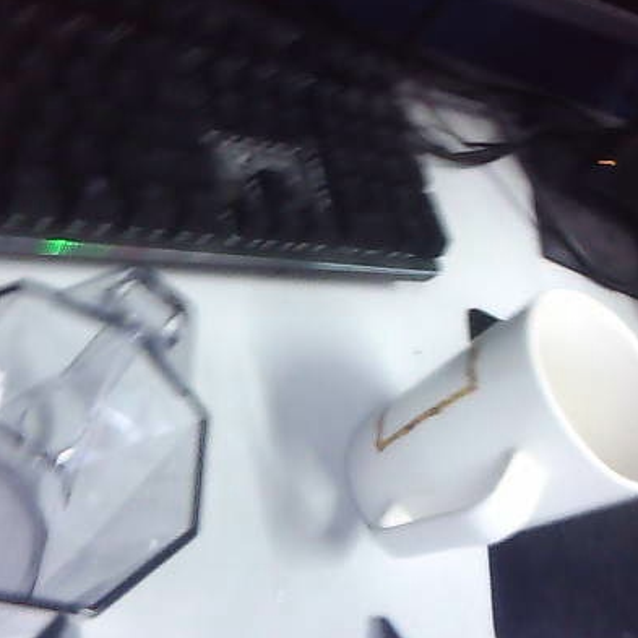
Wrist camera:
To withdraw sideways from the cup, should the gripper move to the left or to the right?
left
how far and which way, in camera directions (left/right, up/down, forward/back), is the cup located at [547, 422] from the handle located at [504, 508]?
right 0.017 m, up 0.029 m, forward 0.005 m
